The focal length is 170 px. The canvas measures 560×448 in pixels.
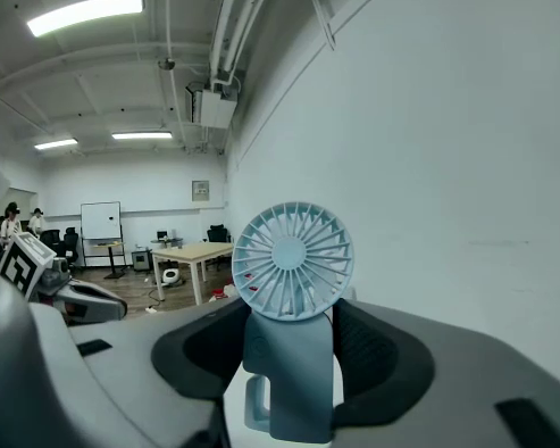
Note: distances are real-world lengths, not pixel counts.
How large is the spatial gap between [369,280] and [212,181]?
473.9cm

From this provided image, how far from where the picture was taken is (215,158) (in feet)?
14.912

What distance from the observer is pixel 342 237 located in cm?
9.7

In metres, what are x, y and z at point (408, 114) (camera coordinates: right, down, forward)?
(0.422, -0.361, 0.413)

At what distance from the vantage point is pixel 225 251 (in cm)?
227.7

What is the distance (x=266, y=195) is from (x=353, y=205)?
3.629ft

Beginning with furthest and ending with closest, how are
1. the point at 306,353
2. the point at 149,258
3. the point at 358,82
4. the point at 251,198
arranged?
the point at 149,258, the point at 251,198, the point at 358,82, the point at 306,353

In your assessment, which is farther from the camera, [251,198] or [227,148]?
[227,148]

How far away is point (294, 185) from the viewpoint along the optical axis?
1157 millimetres

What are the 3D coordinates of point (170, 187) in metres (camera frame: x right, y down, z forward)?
(-2.910, -0.939, 4.133)

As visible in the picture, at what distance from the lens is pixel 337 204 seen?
0.786m

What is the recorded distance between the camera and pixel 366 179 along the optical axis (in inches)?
24.39

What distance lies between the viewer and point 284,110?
4.025 ft

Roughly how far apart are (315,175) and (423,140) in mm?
597

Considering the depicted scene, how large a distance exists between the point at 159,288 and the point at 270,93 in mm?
2927

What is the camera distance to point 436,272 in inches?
15.39

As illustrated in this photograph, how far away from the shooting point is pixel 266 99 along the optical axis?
1.599 metres

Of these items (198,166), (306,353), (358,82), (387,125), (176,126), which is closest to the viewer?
(306,353)

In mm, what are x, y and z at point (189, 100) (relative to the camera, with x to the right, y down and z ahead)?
(-1427, -1845, 2107)

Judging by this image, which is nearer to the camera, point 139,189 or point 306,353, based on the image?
point 306,353

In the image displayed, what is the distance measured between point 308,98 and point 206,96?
192.4cm

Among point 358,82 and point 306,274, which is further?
point 358,82

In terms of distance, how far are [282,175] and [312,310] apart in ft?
4.307
